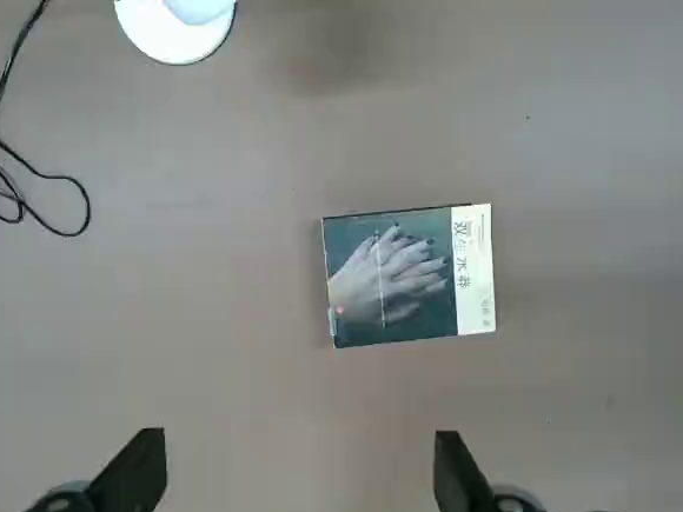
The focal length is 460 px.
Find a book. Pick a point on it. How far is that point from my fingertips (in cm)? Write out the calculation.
Where the fingertips would meet: pixel (302, 437), depth: about 15.6 cm
Book: pixel (406, 278), depth: about 57.5 cm
Ahead = object depth - fingertip depth = 57.5 - 15.6 = 41.9 cm
Right of the fingertips: about 10.8 cm
Down from the fingertips: about -6.4 cm
Straight-line distance = sqrt(ahead^2 + right^2 + down^2) = sqrt(41.9^2 + 10.8^2 + (-6.4)^2) = 43.7 cm
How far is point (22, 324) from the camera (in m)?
0.616
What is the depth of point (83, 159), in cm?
57.4
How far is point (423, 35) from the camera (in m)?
0.539
